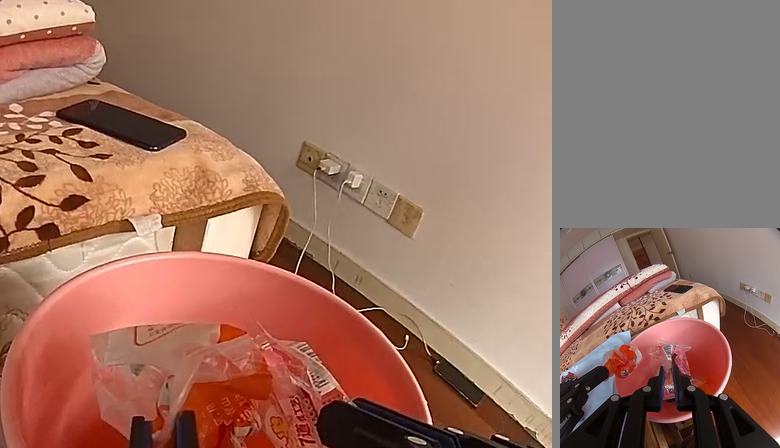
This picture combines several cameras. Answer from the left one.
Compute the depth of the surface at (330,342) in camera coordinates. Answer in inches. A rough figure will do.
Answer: 12 inches.
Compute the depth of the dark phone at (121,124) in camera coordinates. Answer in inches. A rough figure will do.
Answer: 20 inches.
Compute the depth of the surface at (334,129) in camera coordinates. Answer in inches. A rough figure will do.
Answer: 53 inches.
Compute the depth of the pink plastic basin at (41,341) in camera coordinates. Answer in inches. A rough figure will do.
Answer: 8 inches.
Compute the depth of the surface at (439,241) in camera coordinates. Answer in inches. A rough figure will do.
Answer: 48 inches.
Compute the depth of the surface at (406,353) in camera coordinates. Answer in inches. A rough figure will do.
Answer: 45 inches.
